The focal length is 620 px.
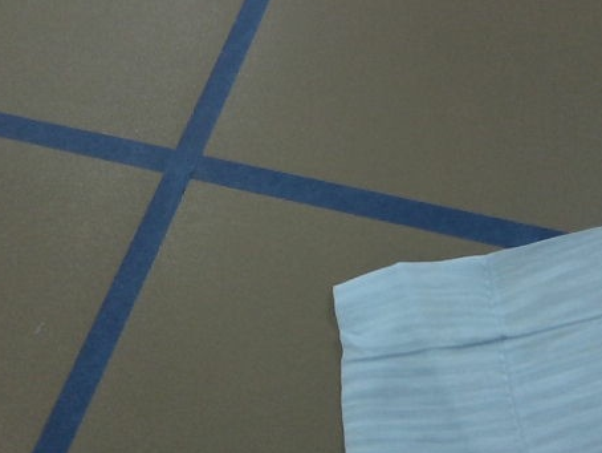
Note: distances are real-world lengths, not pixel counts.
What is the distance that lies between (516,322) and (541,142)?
66 millimetres

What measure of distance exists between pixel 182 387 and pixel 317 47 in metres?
0.134

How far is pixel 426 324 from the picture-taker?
178 millimetres

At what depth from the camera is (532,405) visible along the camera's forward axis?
0.164 metres

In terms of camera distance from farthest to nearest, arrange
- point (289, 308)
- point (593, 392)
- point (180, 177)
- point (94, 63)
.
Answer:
point (94, 63) > point (180, 177) > point (289, 308) > point (593, 392)

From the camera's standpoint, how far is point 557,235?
0.188 metres

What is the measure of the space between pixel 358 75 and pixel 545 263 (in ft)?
0.317

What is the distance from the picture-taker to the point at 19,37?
261mm

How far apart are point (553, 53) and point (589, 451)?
5.47 inches

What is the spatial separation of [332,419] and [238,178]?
8.8cm

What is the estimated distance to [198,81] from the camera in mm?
237

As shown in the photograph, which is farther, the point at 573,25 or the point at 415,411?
the point at 573,25

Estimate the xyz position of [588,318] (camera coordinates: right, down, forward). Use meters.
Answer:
(0.083, 0.027, 0.173)

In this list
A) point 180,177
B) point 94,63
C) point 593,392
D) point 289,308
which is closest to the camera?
point 593,392

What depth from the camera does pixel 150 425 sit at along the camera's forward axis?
0.179 m

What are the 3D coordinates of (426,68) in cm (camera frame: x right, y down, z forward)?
(4.6, -5.8, 22.5)

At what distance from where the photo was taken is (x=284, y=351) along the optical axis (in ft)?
0.603

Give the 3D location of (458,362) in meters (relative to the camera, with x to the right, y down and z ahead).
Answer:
(0.045, 0.039, 0.173)

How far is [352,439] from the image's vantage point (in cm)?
16.8

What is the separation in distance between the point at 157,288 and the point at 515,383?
0.370 feet

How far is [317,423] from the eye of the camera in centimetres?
17.3

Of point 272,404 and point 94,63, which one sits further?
point 94,63
